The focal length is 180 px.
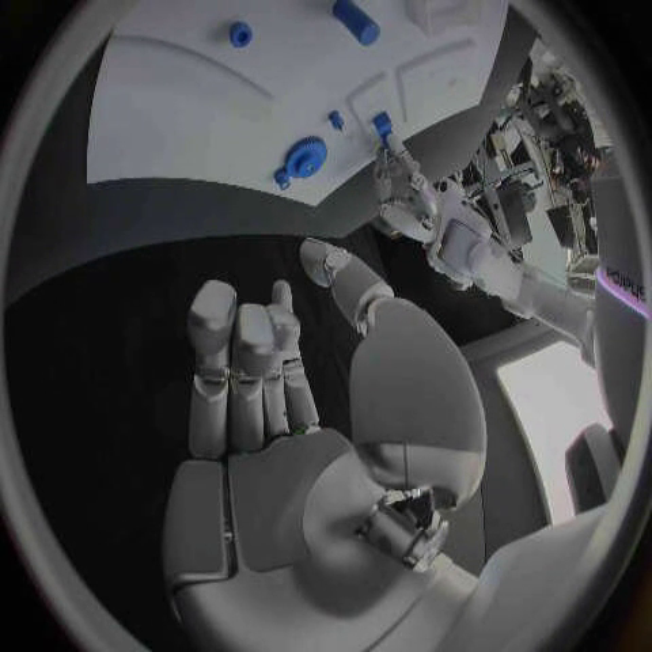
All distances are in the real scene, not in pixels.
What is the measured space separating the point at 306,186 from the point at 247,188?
11.6 cm

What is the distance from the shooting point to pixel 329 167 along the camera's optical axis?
275 millimetres

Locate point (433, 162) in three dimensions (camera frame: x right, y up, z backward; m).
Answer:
(0.322, 0.370, -0.382)

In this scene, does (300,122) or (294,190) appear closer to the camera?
(300,122)

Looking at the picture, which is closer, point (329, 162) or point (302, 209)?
point (329, 162)

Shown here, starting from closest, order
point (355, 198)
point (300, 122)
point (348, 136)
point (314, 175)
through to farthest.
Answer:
point (300, 122), point (348, 136), point (314, 175), point (355, 198)

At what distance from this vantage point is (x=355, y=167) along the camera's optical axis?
0.31 m

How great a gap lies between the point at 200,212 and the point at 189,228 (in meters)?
0.03

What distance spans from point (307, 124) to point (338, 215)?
0.40m

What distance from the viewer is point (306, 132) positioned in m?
0.18

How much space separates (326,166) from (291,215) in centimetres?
14.7

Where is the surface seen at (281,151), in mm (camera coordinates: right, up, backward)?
(-50, 180, -194)

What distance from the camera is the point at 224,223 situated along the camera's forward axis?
27.9cm

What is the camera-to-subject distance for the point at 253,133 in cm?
14.9

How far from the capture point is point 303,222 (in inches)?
18.25

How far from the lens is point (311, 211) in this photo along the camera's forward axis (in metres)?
0.43

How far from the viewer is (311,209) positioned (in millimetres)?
418

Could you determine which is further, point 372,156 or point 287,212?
point 287,212

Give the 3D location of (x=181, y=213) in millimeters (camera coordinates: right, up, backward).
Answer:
(-193, 123, -192)

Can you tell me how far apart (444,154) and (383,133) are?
0.32 meters

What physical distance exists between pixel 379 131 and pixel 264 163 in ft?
0.53

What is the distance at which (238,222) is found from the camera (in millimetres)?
300

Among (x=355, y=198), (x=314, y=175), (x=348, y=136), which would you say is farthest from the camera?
(x=355, y=198)
